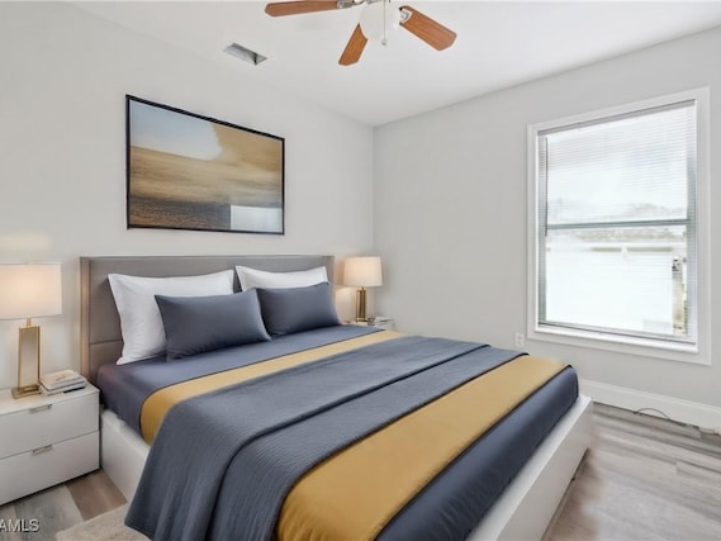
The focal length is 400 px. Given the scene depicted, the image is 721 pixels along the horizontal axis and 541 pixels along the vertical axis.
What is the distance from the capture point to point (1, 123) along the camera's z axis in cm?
210

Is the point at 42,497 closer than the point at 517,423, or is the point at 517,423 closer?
the point at 517,423

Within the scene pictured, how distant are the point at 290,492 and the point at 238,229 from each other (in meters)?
2.46

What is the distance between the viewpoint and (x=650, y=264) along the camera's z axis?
116 inches

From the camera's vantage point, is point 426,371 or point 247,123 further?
point 247,123

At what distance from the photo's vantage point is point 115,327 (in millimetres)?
2431

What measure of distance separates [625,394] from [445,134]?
271cm

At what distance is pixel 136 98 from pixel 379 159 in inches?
100

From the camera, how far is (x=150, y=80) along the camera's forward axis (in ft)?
8.79

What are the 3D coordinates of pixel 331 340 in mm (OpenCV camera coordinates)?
(-199, 474, 2698)

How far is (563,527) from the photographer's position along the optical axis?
67.3 inches

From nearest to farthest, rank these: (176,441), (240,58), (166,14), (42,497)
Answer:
(176,441) < (42,497) < (166,14) < (240,58)

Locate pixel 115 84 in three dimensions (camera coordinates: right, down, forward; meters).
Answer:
(-1.56, -1.19, 2.52)

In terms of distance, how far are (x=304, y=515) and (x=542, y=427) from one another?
1160 mm

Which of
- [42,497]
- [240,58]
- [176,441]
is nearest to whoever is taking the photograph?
[176,441]

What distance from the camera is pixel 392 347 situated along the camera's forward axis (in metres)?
2.49

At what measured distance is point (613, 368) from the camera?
306cm

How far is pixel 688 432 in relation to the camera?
2596 millimetres

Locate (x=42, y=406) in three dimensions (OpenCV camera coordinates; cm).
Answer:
(-154, 65, 190)

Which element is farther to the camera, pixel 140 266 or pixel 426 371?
pixel 140 266

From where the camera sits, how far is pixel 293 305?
9.56 ft

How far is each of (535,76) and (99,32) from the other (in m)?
3.18

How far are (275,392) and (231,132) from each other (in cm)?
226
